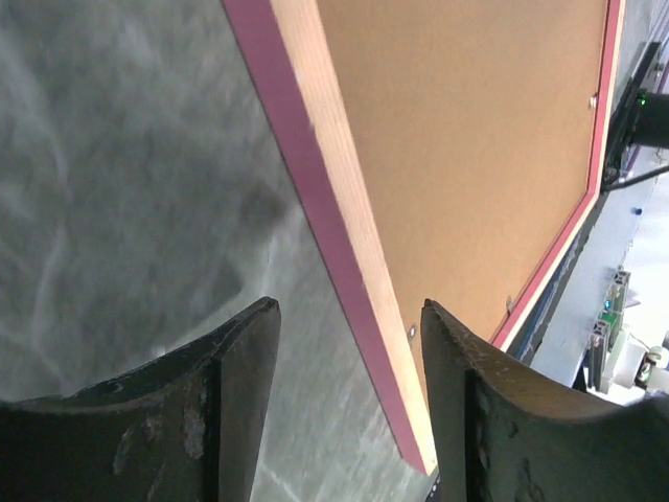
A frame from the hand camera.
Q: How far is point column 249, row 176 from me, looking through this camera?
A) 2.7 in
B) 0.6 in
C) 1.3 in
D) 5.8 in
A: D
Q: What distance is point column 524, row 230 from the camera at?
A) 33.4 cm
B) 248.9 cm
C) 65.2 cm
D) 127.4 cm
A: A
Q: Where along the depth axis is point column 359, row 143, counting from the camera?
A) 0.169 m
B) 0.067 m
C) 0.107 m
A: A
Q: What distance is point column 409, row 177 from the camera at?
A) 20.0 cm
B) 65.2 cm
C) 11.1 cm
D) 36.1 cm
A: A
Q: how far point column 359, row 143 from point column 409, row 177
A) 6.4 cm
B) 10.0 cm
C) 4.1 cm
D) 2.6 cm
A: C
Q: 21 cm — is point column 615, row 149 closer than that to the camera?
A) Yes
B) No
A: B
